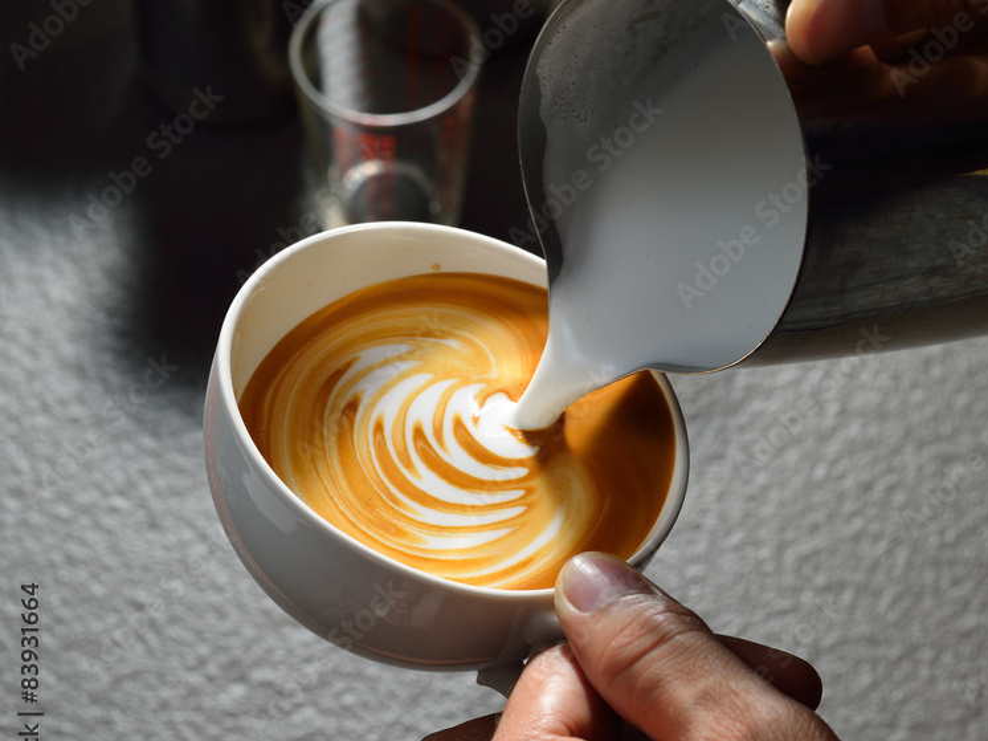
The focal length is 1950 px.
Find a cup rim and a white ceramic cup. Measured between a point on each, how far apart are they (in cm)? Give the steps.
Cup rim: at (358, 544), depth ≈ 37.3 cm
White ceramic cup: at (325, 552), depth ≈ 37.6 cm
Offset across the image ≈ 0.7 cm
Depth offset = 37.6 - 37.3 = 0.3 cm
Straight-line distance = sqrt(offset across the image^2 + depth offset^2) = sqrt(0.7^2 + 0.3^2) = 0.8 cm
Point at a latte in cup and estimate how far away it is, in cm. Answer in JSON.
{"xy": [449, 432], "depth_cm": 44.6}
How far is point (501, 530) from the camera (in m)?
0.436
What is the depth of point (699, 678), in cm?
39.0
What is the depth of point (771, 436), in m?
0.547
